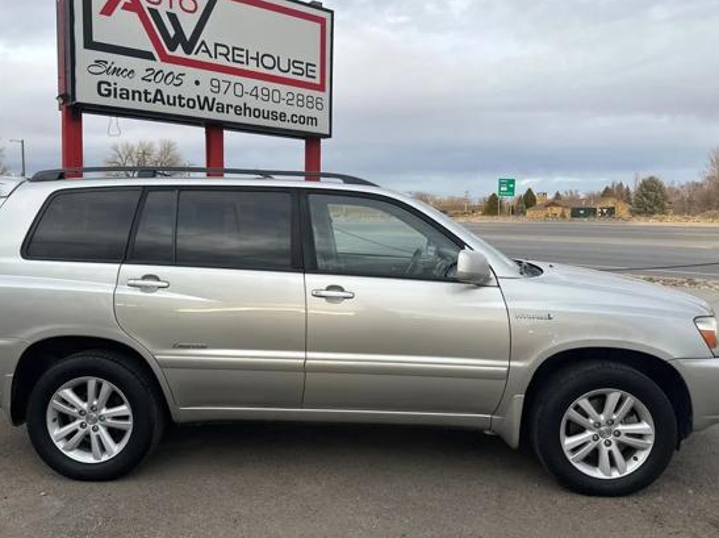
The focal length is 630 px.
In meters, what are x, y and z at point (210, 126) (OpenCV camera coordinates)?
(-2.36, -2.26, 9.98)

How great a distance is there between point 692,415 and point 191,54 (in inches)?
322

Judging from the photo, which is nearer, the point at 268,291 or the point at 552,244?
the point at 268,291

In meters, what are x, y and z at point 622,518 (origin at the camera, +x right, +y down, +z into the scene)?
(1.35, 1.29, 3.32)

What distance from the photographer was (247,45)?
9877 mm

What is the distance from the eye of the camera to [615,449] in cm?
354

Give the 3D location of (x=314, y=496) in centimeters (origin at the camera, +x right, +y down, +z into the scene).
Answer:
(-25, 124, 347)

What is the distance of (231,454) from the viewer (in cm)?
401

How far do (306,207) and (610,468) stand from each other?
2240 mm

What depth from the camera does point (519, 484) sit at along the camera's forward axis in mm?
3679

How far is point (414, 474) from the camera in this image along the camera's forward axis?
3.77 m

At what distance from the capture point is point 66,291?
3.49 meters

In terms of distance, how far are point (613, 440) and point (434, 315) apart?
1.20 meters

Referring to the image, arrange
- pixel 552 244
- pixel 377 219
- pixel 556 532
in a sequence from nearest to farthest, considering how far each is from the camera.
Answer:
pixel 556 532 → pixel 377 219 → pixel 552 244

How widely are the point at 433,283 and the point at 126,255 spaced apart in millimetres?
1750

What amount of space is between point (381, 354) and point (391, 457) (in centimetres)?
90

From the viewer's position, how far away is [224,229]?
3651mm

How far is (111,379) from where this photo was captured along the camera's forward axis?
3512mm

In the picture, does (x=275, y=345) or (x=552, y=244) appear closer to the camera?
(x=275, y=345)

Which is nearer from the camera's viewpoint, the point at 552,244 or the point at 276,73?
the point at 276,73

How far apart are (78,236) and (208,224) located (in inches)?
30.2

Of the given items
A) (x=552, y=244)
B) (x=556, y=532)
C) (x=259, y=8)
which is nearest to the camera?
(x=556, y=532)

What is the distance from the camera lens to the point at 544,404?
3.50m
